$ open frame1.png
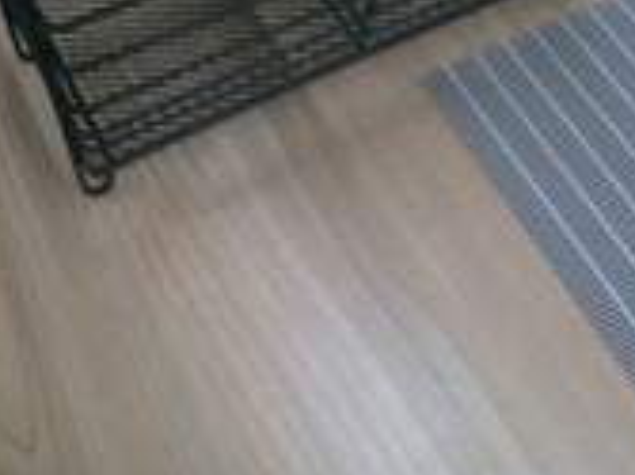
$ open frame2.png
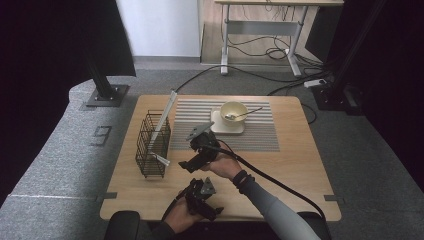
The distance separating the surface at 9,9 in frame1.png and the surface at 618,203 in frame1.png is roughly 0.212 m.
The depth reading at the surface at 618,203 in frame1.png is 0.288 m.
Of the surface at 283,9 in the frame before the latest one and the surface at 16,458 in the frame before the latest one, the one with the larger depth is the surface at 283,9 in the frame before the latest one.
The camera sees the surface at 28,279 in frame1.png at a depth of 0.258 m.
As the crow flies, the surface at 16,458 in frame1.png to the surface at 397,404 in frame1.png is 0.112 m.
